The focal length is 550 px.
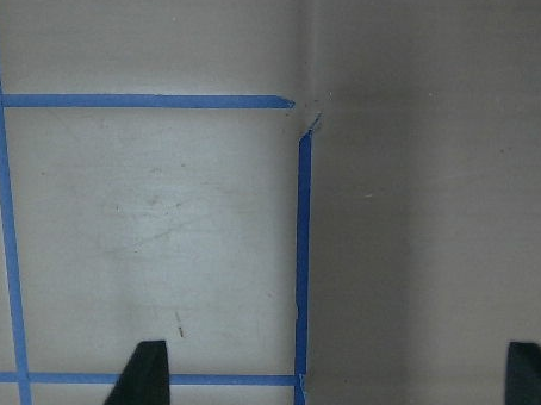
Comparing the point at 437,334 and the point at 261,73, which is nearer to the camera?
the point at 261,73

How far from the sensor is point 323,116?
0.419 meters

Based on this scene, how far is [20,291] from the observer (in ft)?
1.492

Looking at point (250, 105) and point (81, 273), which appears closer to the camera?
point (250, 105)

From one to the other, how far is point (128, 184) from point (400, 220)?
217mm

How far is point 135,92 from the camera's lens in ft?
1.367

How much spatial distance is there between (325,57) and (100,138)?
0.599 feet

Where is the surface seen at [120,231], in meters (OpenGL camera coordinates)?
(-0.119, -0.023, -0.442)

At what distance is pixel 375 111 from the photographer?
1.372ft

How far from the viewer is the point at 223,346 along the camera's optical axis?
46.4 cm

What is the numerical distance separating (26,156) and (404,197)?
295 mm

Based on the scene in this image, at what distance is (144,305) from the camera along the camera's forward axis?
456mm

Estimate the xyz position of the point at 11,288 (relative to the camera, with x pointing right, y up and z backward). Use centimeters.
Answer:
(-21.0, -7.0, -45.4)

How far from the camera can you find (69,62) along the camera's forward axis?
412 millimetres

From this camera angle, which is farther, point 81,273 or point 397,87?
point 81,273

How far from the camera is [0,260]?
448 mm

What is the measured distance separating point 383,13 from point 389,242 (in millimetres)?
177

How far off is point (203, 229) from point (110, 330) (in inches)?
4.59

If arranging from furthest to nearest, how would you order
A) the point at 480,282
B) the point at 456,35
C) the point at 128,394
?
1. the point at 480,282
2. the point at 456,35
3. the point at 128,394

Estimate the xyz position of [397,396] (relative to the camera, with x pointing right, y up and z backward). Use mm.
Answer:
(107, -164, -474)

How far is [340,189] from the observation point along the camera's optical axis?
433 millimetres

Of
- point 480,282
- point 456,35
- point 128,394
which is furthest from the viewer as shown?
point 480,282
